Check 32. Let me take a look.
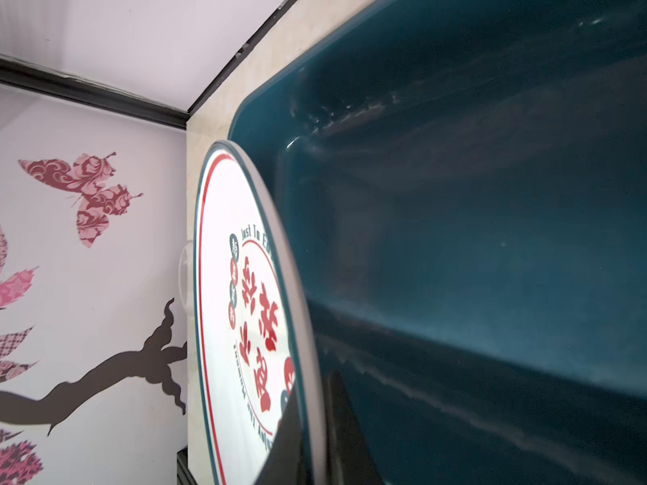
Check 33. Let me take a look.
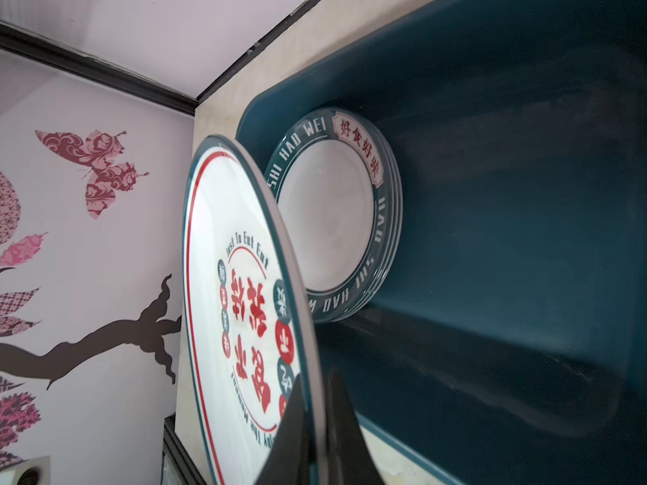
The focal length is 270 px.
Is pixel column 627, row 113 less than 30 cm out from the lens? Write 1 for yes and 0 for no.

1

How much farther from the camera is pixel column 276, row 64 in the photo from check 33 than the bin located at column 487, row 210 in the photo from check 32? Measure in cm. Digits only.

22.6

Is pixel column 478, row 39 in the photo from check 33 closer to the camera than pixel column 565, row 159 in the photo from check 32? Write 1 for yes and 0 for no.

0

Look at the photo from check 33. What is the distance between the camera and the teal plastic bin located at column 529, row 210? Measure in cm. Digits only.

17.8

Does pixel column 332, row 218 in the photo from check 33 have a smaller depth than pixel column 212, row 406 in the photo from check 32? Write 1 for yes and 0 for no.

0

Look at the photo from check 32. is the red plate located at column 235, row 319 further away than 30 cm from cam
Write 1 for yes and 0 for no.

0

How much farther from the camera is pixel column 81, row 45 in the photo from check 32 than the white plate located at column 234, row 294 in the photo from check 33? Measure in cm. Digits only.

26.3

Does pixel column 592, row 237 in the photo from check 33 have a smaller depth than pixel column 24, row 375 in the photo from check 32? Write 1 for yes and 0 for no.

1

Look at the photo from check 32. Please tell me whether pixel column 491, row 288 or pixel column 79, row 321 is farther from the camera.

pixel column 79, row 321

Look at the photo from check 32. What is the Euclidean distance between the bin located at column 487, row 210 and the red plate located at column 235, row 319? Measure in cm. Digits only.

17.8

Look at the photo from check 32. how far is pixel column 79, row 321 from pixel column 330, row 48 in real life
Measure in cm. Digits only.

64.8

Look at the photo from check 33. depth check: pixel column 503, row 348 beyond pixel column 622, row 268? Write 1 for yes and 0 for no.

1

